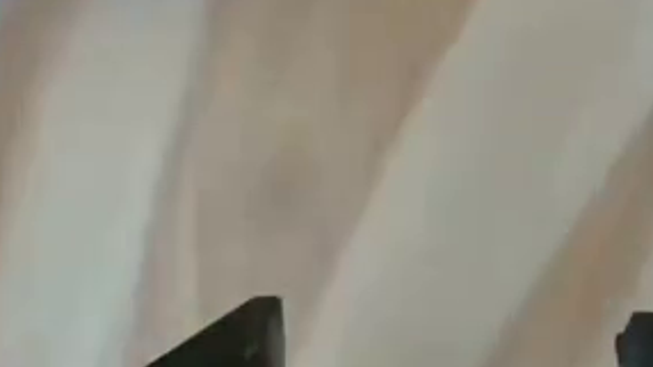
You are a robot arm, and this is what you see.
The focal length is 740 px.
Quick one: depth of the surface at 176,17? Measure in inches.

Approximately 5.6 in.

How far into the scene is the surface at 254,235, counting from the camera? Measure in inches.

It's 6.5 in away.

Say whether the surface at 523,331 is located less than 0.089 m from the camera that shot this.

No

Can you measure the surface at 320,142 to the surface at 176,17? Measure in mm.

The distance is about 37 mm.

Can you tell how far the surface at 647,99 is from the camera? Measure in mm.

Its depth is about 152 mm.

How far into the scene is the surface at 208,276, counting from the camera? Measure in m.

Estimated at 0.170 m.

